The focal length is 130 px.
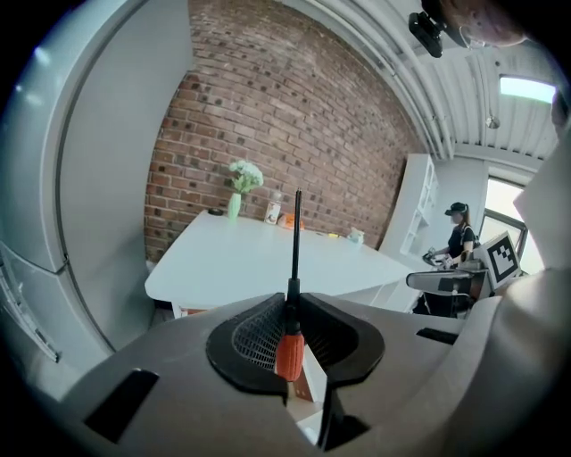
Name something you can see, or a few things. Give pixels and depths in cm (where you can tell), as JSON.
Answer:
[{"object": "orange-handled screwdriver", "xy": [289, 351], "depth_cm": 9.6}, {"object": "person", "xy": [459, 236]}]

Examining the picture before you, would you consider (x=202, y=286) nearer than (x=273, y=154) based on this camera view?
Yes

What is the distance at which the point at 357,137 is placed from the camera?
35.26 inches

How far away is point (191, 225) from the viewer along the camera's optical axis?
0.41 m

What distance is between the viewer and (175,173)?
54.4cm

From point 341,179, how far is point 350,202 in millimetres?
219

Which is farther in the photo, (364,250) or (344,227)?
(344,227)

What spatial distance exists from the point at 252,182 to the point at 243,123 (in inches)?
13.38

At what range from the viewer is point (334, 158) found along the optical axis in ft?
2.88

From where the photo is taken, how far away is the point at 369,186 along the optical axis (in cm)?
111.6

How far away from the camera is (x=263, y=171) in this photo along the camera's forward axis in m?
0.73

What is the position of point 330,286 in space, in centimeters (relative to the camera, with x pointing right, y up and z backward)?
(10.7, -15.1, -32.3)

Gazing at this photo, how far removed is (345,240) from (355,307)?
1.01 m

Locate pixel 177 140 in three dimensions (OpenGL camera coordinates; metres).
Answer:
(-0.555, 0.439, -0.495)

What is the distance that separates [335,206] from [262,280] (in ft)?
2.94

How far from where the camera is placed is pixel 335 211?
1035 millimetres

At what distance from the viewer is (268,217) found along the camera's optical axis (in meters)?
0.73

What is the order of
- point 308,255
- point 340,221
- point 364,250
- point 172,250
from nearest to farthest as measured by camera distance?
point 172,250, point 308,255, point 364,250, point 340,221
